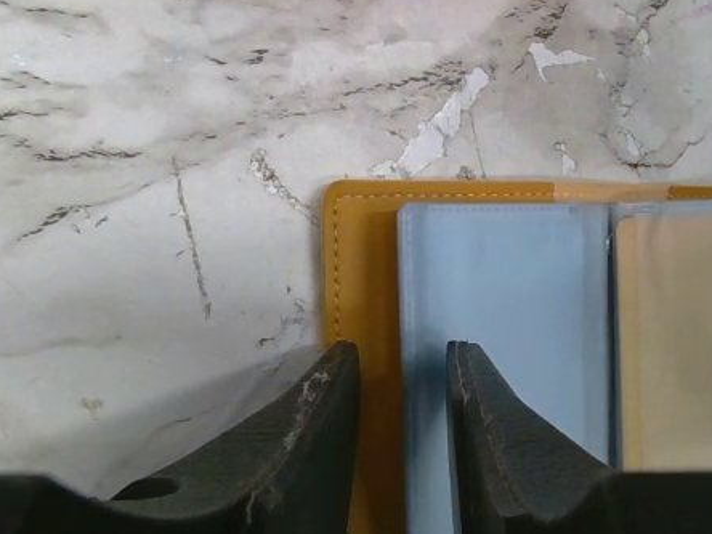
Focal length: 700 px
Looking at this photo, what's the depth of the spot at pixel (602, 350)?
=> It's about 17.1 centimetres away.
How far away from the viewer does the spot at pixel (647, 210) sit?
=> About 16.9 centimetres from the camera.
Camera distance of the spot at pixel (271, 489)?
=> Close to 7.3 centimetres.
